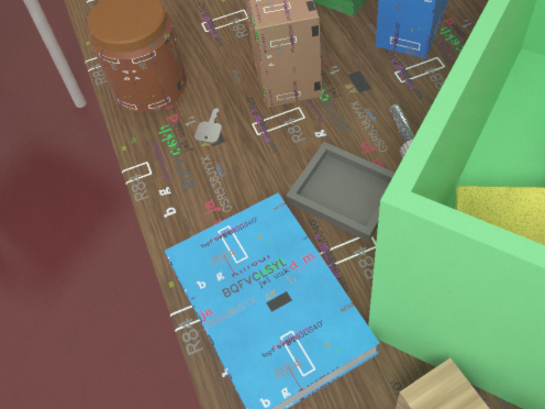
[request] How much deeper does the spot at (537,112) sit in the image than the spot at (516,8)? Give it in mm. Leave out the unit.
[reply] 149
[request] How much deeper does the spot at (87,335) sit in the image than the spot at (258,252)? Give it in mm. Leave out the unit.
[reply] 834
[request] How much deeper does the spot at (11,386) sit in the image than the spot at (385,33)? Give it in mm. Leave out the unit.
[reply] 657
[request] How much deeper does the spot at (229,66) sit in the image than the box at pixel (284,37)? Give it in mm. Leave out the unit.
[reply] 120
[request] Quick check: how far is the box at pixel (284,37) from the spot at (537,112)? Give it in mm. Leave out the unit.
[reply] 282
[request] Could you tell me how far apart the spot at (87,335) and the spot at (229,66) really are? Give it in mm. Leave out the unit.
[reply] 869
